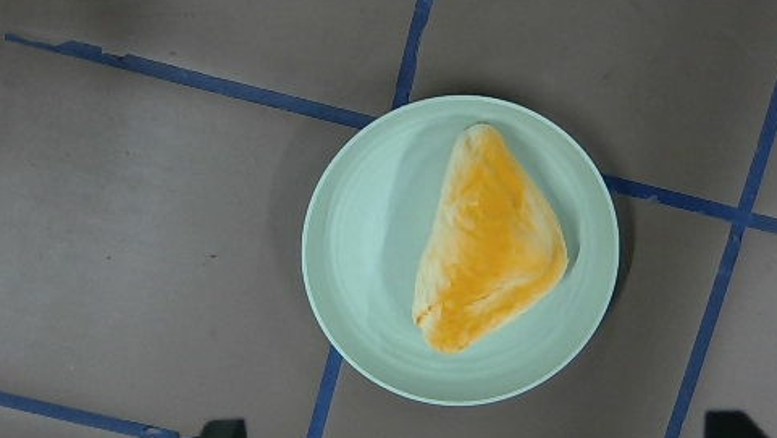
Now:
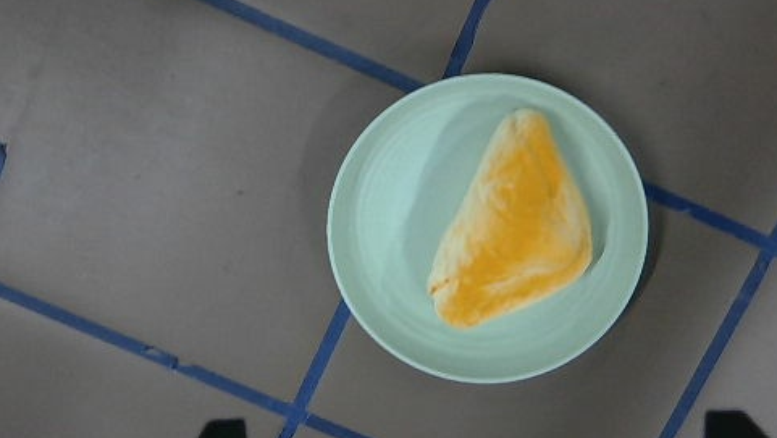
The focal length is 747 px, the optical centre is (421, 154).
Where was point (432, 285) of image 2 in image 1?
[416, 314]
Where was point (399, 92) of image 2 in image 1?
[352, 130]
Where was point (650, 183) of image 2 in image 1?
[611, 176]
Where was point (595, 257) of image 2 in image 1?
[571, 259]
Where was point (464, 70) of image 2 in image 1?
[411, 97]
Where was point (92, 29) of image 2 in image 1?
[40, 121]
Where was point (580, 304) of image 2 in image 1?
[566, 307]
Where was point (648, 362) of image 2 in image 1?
[644, 352]
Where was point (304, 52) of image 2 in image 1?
[252, 107]
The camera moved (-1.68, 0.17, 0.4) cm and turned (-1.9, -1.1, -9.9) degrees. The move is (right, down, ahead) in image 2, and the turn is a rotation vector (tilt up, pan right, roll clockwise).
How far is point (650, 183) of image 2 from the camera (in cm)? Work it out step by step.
Match in image 1: (611, 176)
Lens distortion: small
With the camera's turn undone = (611, 176) rotated by (1.9, 1.1, 9.9) degrees = (622, 185)
Parallax in x = 622 - 650 = -28 px
Pixels from centre = 622 - 421 = 201 px
Depth = (focal length * move right - pixels from centre * move ahead) / parallax = (747 * (-1.68) - 201 * 0.4) / (-28) = (-1254.96 - 80.4) / (-28) = -1335.36 / (-28) = 47.7 cm
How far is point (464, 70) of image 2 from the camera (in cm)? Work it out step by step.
Match in image 1: (411, 97)
Lens distortion: small
With the camera's turn undone = (411, 97) rotated by (1.9, 1.1, 9.9) degrees = (437, 72)
Parallax in x = 437 - 464 = -27 px
Pixels from centre = 437 - 421 = 16 px
Depth = (focal length * move right - pixels from centre * move ahead) / parallax = (747 * (-1.68) - 16 * 0.4) / (-27) = (-1254.96 - 6.4) / (-27) = -1261.36 / (-27) = 46.7 cm
